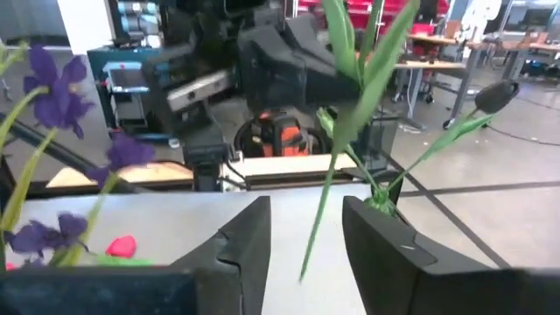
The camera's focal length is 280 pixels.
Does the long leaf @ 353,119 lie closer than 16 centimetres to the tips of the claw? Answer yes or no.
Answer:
yes
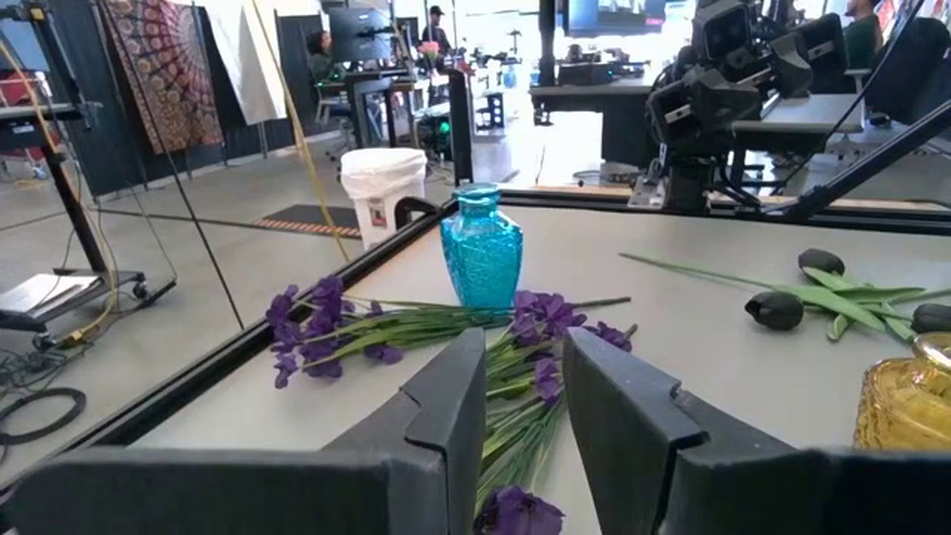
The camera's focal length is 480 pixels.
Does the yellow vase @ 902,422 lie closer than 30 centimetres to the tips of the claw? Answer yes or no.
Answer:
yes
